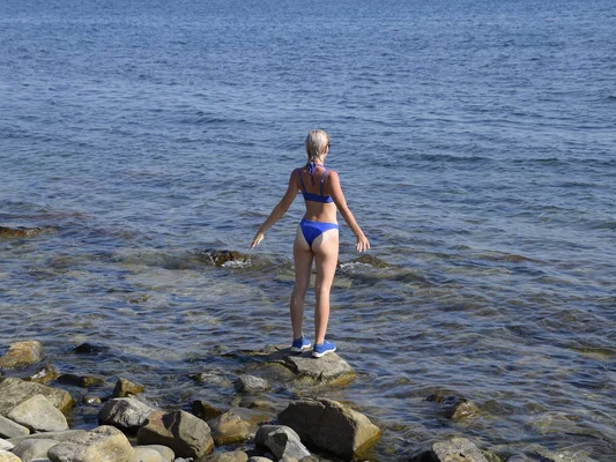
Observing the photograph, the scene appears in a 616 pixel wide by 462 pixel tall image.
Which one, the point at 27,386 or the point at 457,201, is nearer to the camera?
the point at 27,386

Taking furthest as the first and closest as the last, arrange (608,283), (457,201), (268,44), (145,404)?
(268,44) → (457,201) → (608,283) → (145,404)

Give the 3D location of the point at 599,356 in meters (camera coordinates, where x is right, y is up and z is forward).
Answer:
(3.28, -1.41, 10.14)

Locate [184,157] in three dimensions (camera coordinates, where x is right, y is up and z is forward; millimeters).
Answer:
(-3127, 1856, 22685)

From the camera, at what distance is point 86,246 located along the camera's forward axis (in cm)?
1471

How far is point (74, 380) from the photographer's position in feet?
29.7

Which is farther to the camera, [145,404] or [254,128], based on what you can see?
[254,128]

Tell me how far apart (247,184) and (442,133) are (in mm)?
7363

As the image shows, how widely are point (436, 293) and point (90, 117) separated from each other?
63.1 feet

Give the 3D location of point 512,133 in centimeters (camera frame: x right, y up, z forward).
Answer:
(554, 265, 2436)

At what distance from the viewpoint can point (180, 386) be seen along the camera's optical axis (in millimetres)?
9086

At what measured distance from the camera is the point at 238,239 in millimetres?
15376

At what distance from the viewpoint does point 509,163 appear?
68.8 ft

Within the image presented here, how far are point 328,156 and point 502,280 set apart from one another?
418 inches

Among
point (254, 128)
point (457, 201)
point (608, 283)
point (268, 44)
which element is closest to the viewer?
point (608, 283)

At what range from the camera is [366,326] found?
438 inches

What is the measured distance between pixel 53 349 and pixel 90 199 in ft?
28.2

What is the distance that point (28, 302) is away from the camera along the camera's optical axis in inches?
466

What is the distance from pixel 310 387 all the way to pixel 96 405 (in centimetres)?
210

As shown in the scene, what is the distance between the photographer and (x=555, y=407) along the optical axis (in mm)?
8725

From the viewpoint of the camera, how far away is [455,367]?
32.1 ft

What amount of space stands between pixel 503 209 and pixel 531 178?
2.70 metres

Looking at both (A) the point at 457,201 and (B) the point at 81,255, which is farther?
(A) the point at 457,201
